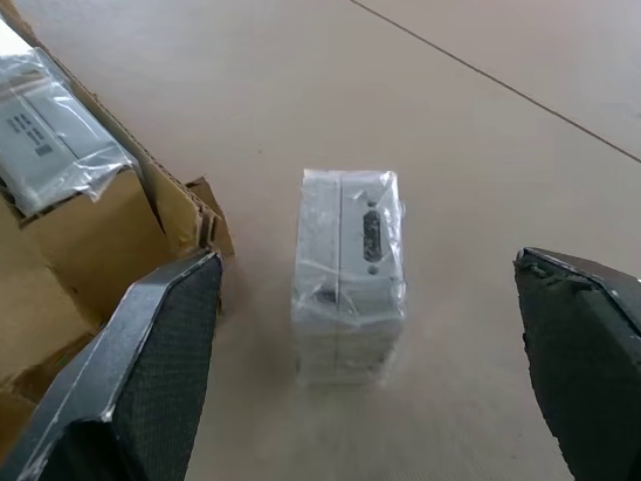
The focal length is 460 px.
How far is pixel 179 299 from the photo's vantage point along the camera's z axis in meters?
0.078

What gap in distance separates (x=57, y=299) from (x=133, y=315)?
4.8cm

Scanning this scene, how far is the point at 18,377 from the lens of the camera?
0.092 m

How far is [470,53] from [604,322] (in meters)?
0.175

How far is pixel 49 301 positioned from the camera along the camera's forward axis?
10.4cm

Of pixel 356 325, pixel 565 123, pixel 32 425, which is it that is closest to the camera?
pixel 32 425

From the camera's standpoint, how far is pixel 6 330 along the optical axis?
0.097 meters

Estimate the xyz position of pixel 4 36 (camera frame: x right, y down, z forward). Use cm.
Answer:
(-10.5, -6.8, 15.0)

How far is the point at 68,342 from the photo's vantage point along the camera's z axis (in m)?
0.096

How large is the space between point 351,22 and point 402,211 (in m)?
0.128

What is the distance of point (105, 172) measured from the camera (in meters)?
0.115

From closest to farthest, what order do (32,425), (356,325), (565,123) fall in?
(32,425) → (356,325) → (565,123)

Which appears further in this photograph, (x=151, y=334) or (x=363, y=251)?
(x=363, y=251)

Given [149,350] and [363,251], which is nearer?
[149,350]

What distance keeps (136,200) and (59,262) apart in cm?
2.3

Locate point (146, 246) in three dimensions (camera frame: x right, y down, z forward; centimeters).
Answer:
(-4.5, 0.1, 12.0)

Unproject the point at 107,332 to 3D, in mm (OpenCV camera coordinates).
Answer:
(-30, 13, 66)

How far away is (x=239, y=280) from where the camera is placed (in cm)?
13.2

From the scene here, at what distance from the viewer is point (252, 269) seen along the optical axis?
0.133 m

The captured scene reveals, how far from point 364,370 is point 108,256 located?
70 mm

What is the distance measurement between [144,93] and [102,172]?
9.8 centimetres

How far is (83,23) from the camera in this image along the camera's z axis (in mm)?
232

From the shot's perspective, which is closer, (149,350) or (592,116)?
(149,350)
